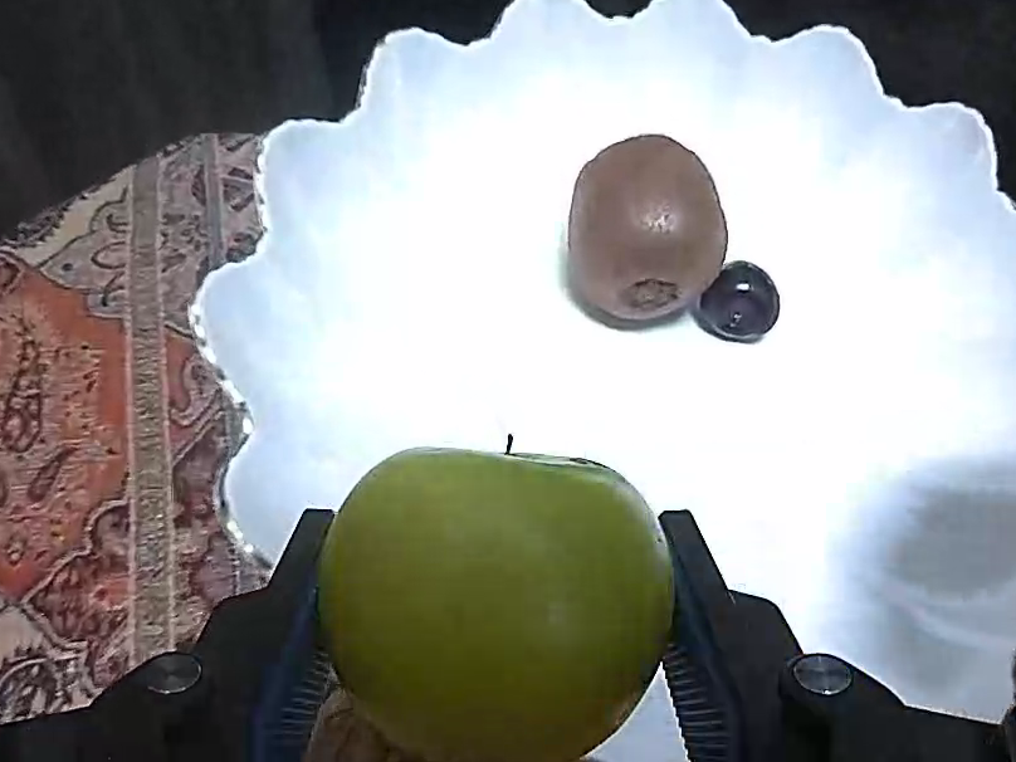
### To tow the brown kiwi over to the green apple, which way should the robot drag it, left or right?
Left

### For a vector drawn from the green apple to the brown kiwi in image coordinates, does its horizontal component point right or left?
Right

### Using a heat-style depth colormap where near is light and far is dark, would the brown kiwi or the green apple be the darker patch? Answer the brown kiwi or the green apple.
The brown kiwi

